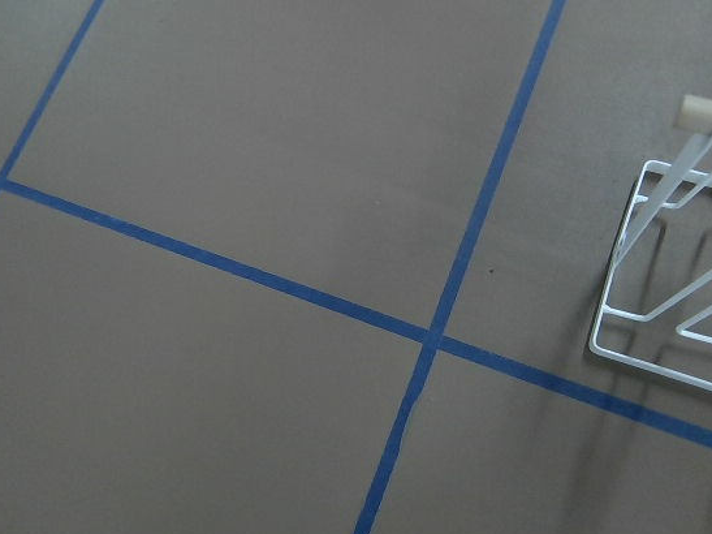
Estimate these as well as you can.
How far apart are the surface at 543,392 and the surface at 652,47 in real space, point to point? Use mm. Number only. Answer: 260
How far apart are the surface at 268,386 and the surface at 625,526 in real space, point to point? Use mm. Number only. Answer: 232
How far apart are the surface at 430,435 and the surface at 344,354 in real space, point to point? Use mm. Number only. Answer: 76
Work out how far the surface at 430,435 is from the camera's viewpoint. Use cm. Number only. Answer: 38.5
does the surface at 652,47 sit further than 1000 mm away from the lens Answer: Nope
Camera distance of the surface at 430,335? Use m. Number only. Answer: 0.403
